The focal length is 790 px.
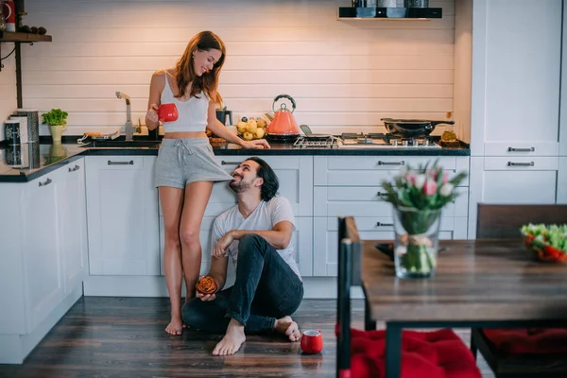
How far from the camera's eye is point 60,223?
13.3ft

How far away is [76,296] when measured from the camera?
4.57 metres

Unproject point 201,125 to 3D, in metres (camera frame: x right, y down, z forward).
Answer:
(-0.43, -0.34, 4.19)

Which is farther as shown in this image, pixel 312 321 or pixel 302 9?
pixel 302 9

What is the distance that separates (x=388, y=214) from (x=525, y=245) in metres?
1.87

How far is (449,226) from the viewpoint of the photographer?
451 centimetres

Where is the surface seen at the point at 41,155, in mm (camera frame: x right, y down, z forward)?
(-1305, -181, 4273)

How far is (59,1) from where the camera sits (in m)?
5.00

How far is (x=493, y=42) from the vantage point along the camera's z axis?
4.43m

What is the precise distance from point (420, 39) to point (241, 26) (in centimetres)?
112

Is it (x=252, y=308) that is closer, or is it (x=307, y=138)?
(x=252, y=308)

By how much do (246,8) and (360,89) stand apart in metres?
0.88

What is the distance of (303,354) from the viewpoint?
3717 millimetres

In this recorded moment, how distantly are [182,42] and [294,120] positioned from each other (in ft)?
2.92

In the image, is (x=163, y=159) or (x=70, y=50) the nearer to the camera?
(x=163, y=159)

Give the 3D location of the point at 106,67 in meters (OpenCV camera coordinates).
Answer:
(-1.13, -0.77, 5.06)

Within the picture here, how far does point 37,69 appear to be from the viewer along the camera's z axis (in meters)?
5.06

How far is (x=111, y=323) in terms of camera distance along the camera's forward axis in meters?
4.21

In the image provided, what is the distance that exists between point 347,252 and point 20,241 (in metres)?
1.85

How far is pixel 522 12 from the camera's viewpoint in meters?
4.41

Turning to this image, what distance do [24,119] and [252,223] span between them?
168 cm
